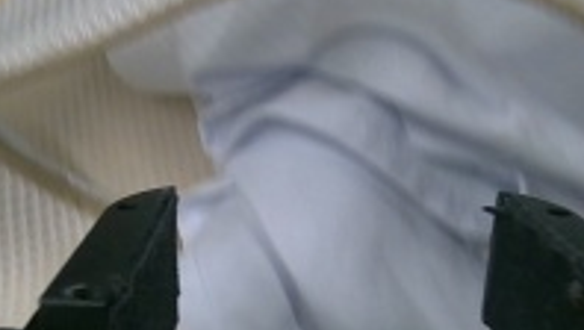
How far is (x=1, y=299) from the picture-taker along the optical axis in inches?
7.14

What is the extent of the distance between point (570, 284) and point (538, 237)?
0.010 metres

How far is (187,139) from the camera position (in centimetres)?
21.4

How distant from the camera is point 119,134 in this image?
218 mm

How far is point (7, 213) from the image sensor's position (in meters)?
0.187

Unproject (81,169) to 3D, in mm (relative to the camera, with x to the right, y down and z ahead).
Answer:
(-69, 2, 209)

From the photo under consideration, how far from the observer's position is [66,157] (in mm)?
211

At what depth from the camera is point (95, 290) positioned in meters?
0.070

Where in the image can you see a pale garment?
(355, 278)

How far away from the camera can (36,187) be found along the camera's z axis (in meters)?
0.191

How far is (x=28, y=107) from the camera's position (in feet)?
0.742

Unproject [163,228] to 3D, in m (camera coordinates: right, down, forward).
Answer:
(-0.018, 0.009, 0.089)
